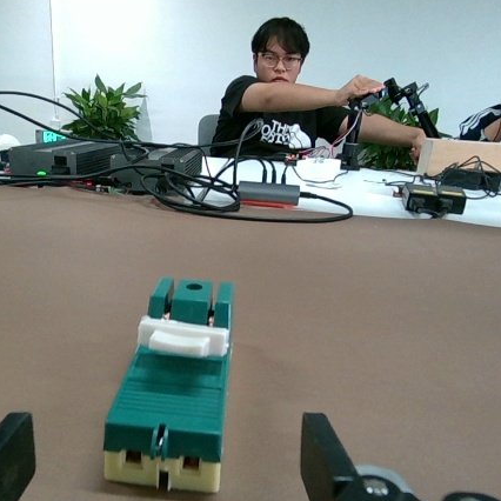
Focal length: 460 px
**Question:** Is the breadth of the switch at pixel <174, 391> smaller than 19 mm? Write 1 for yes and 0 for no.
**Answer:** 0

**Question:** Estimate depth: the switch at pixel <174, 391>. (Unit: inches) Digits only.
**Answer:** 7.2

